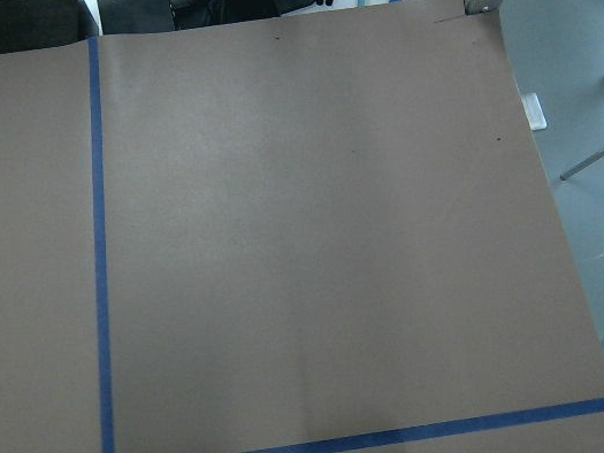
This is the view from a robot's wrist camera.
Ranking the black box near (27,23) and the spot at pixel (235,190) by distance from the camera, which comes out farther?
the black box near (27,23)
Who's closer to the camera, the spot at pixel (0,138) or the spot at pixel (330,447)?
the spot at pixel (330,447)
Any idea how far the black box near (27,23) is from the spot at pixel (319,413) (m)?
0.505 meters
the depth at the spot at pixel (85,312) (m)?
0.439 meters
Where along the depth axis is the spot at pixel (299,420), counting from the camera (m)?
0.418 meters
Estimate the camera's range to the spot at pixel (319,413). Give it in m.
0.420 meters
Camera distance of the spot at pixel (134,329) (m)?
0.436 meters
From the spot at pixel (0,138), how far is the spot at pixel (235,190) (m)?
0.227 meters
